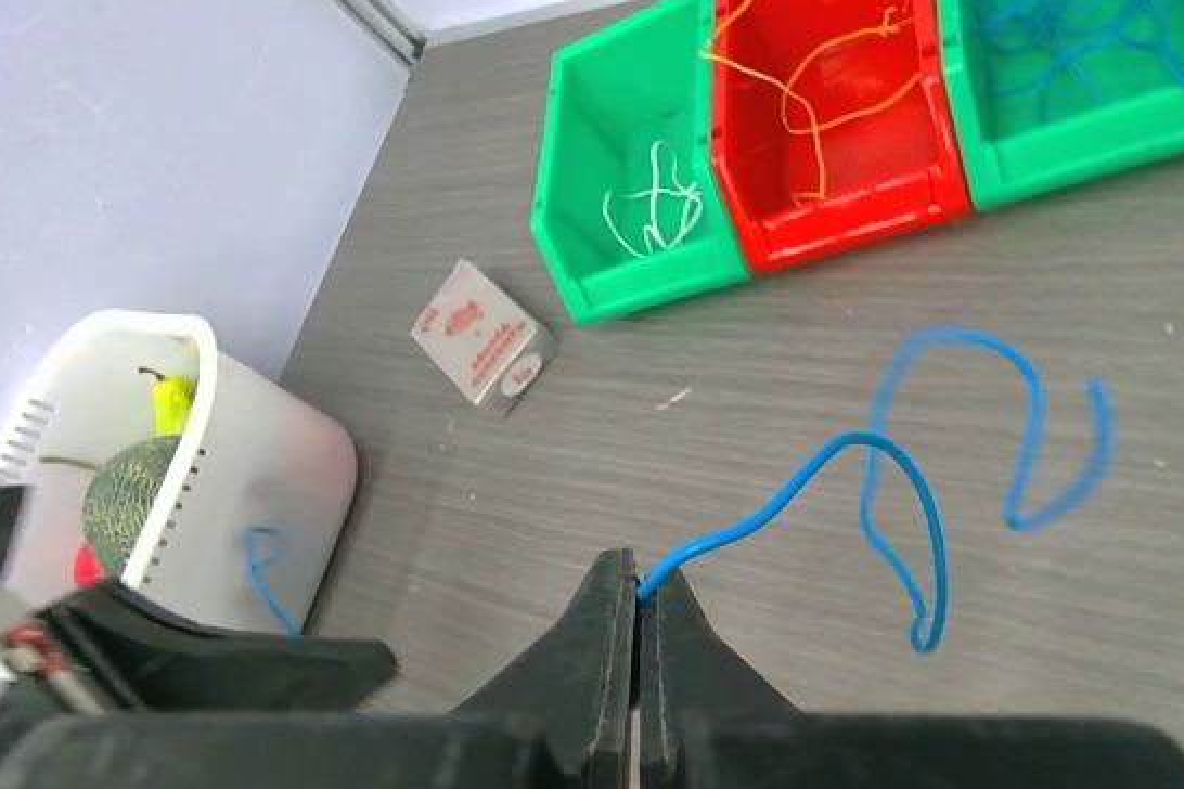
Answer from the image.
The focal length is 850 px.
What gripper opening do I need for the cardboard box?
Around 68 mm.

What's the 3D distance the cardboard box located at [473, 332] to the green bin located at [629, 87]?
Around 193 mm.

